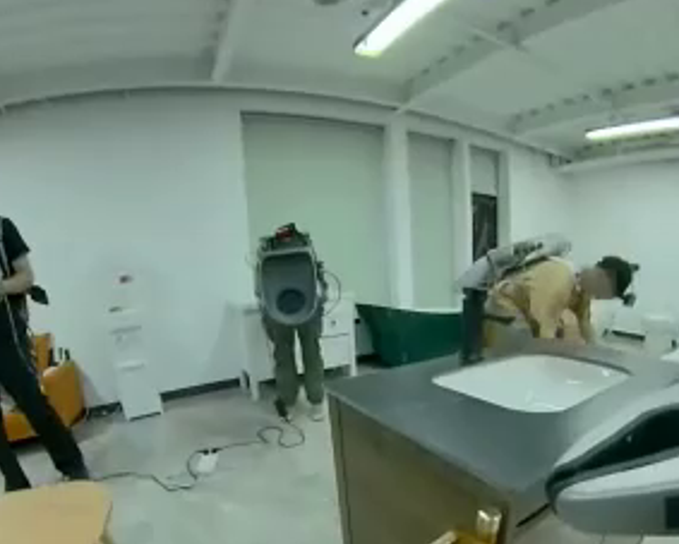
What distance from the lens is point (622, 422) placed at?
0.510ft

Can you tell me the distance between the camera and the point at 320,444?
1.921 metres

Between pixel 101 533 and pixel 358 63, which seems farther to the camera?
pixel 358 63

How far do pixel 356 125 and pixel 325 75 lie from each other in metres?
0.656

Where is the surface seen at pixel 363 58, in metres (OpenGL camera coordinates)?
(0.197, 1.950, -3.298)

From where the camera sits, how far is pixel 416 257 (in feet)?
14.051

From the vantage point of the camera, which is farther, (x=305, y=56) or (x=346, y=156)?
(x=346, y=156)

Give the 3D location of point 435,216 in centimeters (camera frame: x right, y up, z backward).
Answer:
(113.5, 68.9, -443.0)

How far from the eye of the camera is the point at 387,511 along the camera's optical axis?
0.546 meters

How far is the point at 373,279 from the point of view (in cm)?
400.2

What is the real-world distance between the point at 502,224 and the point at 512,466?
500.6 cm

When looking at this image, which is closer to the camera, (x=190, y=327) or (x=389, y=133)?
(x=190, y=327)

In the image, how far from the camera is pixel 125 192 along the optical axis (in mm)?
2882

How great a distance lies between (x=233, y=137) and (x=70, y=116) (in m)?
1.379

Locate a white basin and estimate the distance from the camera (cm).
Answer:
[531,377], 73.3 cm

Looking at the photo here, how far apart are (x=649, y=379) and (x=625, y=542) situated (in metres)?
0.437

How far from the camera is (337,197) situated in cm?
384.0

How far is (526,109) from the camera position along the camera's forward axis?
13.645 feet
